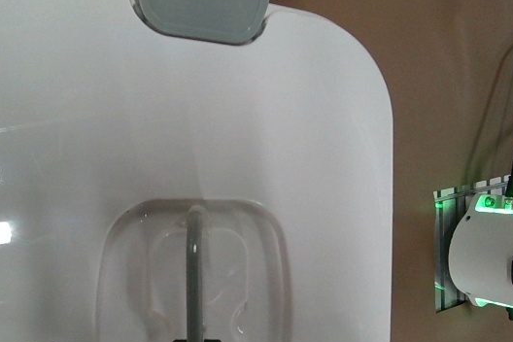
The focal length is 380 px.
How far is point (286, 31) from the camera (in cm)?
20.7
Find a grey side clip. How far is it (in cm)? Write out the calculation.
Position in the image: (217, 12)
Edges: (139, 13), (264, 13)
Size in pixels = 264 - 139 = 125 px
Physical size ≈ 6.7 cm
Distance from the camera = focal length × physical size / size in pixels = 380 × 6.7 / 125 = 20.4 cm
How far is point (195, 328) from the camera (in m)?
0.153
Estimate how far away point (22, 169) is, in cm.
18.9
